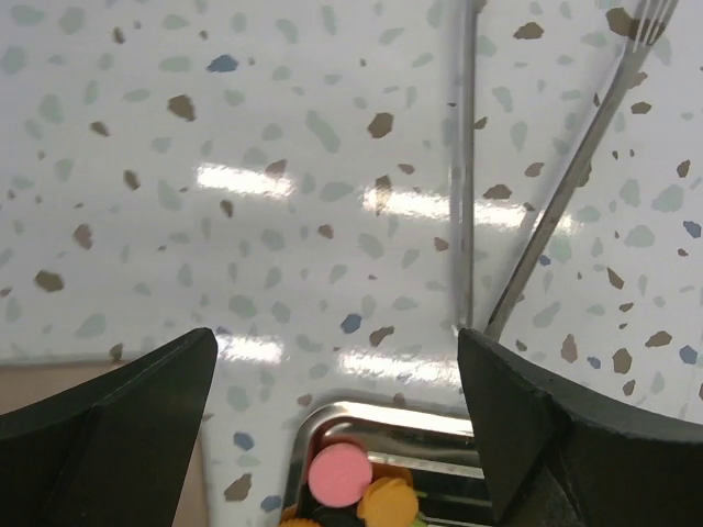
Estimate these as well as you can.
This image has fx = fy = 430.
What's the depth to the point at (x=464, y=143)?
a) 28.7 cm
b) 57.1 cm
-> a
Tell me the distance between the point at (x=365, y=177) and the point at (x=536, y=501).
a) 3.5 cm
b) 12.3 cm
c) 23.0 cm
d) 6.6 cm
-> c
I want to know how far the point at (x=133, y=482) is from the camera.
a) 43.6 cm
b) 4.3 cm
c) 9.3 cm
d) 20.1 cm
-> c
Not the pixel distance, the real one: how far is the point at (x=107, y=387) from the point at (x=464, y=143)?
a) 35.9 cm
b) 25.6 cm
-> b
